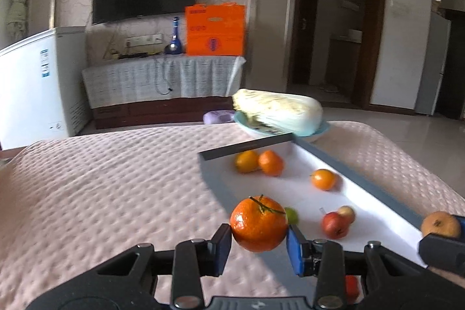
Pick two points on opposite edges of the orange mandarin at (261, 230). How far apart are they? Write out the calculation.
True size ≈ 3.6 cm
Edge pixels: (249, 197), (269, 250)
Apparent size = √((269 - 249)² + (250 - 197)²) = 57 px
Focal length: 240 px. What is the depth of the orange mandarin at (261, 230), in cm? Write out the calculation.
Depth = focal length × true size / apparent size = 240 × 3.6 / 57 = 15.2 cm
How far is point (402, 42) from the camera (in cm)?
209.0
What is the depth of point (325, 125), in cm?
50.0
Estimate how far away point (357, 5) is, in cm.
275.8
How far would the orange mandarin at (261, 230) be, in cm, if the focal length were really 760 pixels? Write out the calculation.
Depth = focal length × true size / apparent size = 760 × 3.6 / 57 = 48.0 cm
